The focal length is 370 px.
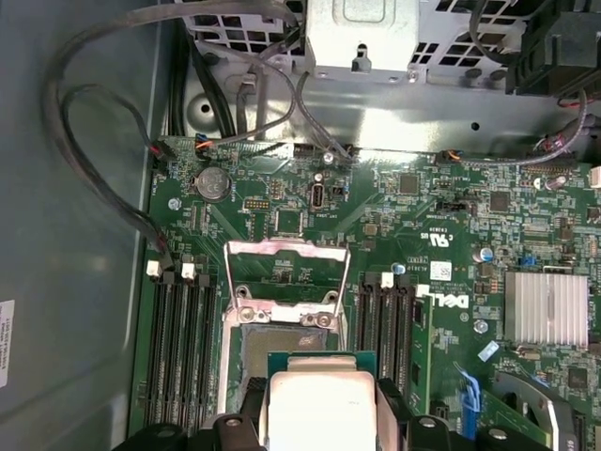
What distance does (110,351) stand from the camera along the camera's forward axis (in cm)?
20.2

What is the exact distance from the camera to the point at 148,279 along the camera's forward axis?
0.23 metres

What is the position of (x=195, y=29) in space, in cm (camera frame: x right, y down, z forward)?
(-6.4, -12.3, 22.5)

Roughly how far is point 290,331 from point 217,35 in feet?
0.62

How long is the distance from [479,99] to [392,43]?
0.430ft

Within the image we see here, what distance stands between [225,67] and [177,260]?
0.14 meters

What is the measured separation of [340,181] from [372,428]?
0.15 m

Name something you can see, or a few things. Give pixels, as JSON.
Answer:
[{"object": "cover", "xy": [286, 246]}]

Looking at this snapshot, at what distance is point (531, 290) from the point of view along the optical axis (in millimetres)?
223

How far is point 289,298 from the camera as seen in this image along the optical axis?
229mm

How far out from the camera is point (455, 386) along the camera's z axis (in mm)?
225

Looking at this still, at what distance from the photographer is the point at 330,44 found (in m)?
0.16

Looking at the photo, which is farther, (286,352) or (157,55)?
(157,55)

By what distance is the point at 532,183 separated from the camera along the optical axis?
23.5 centimetres

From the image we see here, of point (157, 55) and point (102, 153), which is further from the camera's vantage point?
point (157, 55)

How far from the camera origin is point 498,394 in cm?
19.9

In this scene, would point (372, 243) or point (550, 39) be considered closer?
point (550, 39)

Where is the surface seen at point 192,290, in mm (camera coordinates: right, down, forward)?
(-66, 37, 225)
